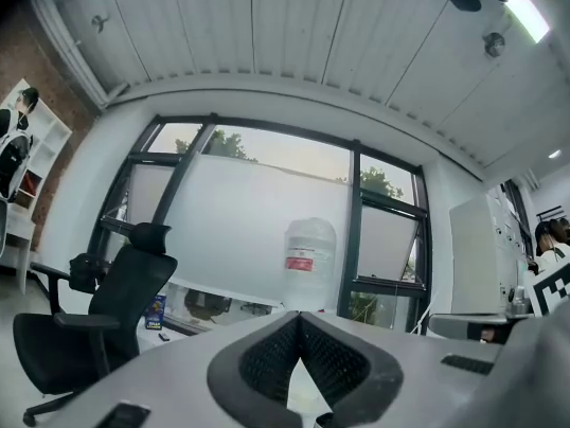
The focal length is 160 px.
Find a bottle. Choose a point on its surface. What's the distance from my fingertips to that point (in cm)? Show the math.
Where the fingertips would meet: pixel (310, 307), depth ≈ 11.0 cm
Bottle: pixel (310, 238), depth ≈ 71.1 cm
Forward = object depth - fingertip depth = 71.1 - 11.0 = 60.1 cm
Right of the fingertips ≈ 4.1 cm
Down from the fingertips ≈ -3.3 cm
Total distance = √(forward² + right² + down²) = √(60.1² + 4.1² + (-3.3)²) = 60.3 cm
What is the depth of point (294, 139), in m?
1.570
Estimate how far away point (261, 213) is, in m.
1.325
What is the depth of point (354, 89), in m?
1.267
